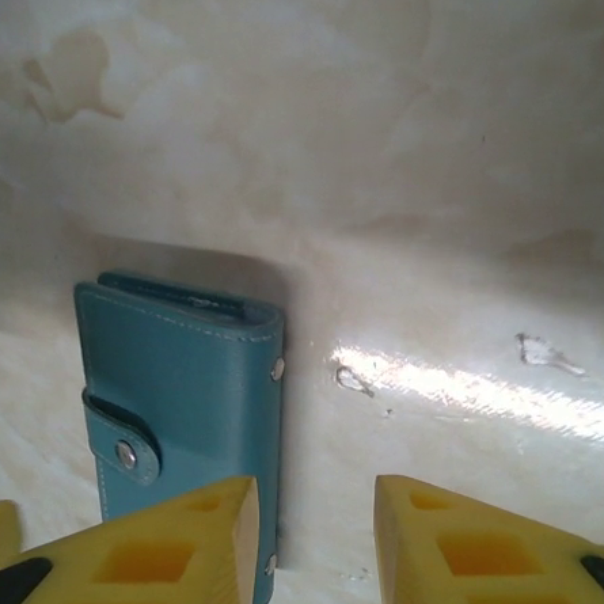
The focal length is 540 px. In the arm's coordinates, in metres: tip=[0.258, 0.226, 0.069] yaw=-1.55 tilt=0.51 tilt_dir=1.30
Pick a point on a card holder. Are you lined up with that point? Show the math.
Card holder: at (182, 360)
Going straight down, the gripper lands at: (419, 370)
Error right in the image ≈ -0.061 m
Error up in the image ≈ -0.001 m
Image right, in the arm's axes = (cos(yaw), sin(yaw)) = (cos(-1.55), sin(-1.55)) = (0.021, -1.000)
Image up, in the arm's axes = (-sin(yaw), cos(yaw)) = (1.000, 0.021)
Move = error right * image right + error up * image up = -0.061 * (0.021, -1.000) + (-0.001) * (1.000, 0.021) = (-0.002, 0.061) m
New position = tip + move = (0.258, 0.226) + (-0.002, 0.061) = (0.256, 0.287) m
Length of the move = sqrt((-0.002)^2 + 0.061^2) = 0.061 m
Lined up (within 0.02 m)? 0.061 >= 0.02, so no
